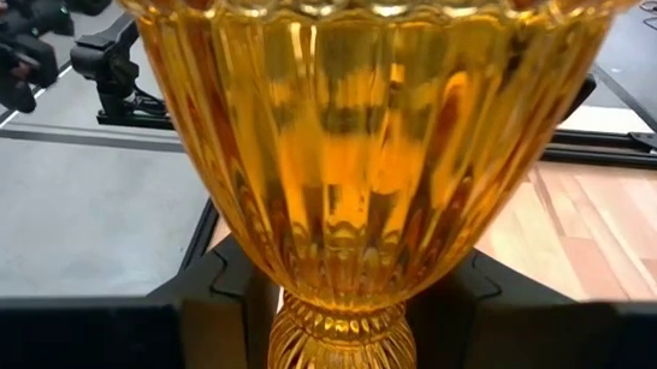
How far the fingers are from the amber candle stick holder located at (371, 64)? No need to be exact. approx 7 centimeters
